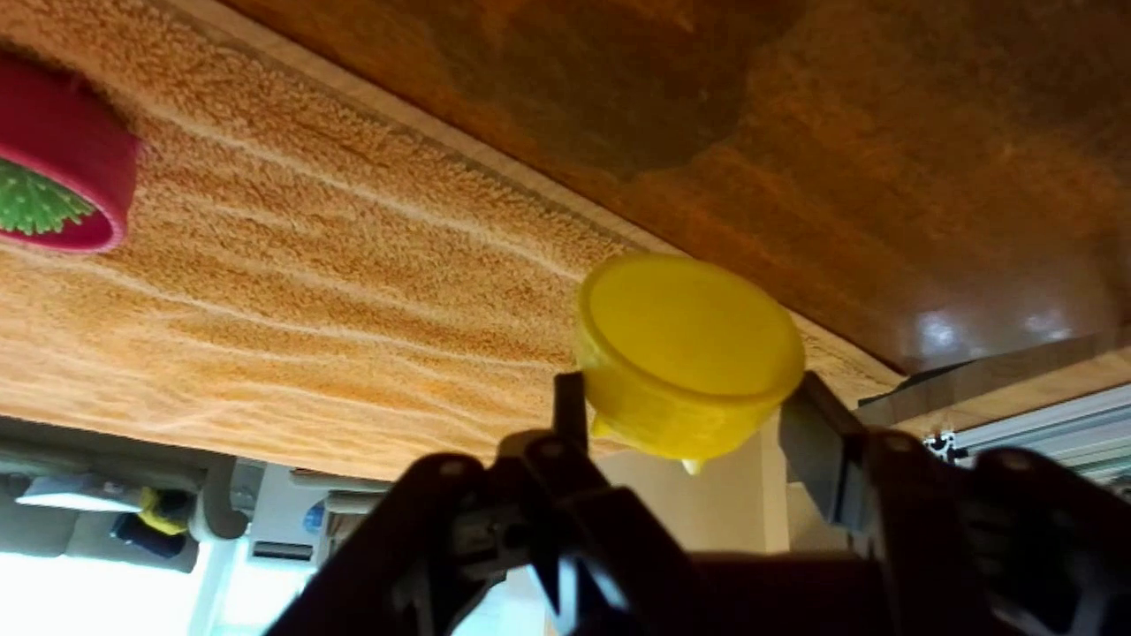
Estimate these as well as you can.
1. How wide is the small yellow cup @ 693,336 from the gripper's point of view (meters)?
0.051 m or so.
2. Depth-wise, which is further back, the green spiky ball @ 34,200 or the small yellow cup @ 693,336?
The green spiky ball is further.
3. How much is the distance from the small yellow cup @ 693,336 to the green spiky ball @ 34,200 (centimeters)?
About 19.1 cm apart.
